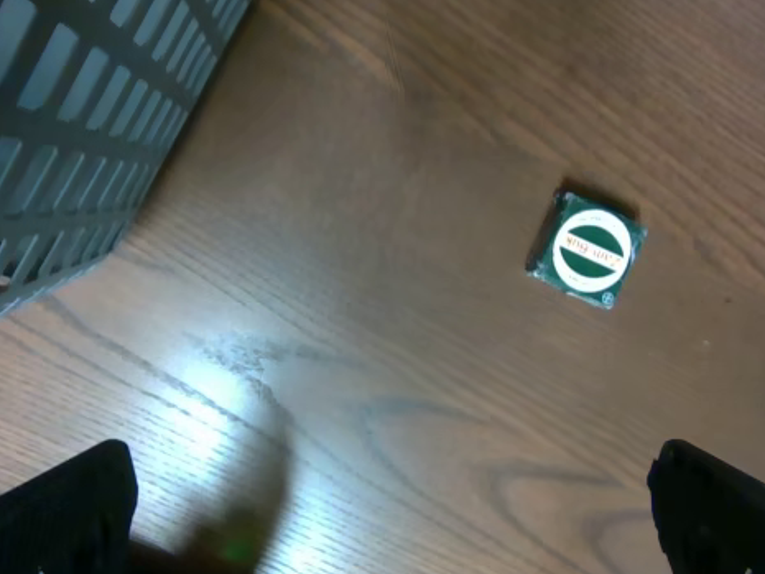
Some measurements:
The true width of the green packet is 0.063 m.
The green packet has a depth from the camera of 0.362 m.
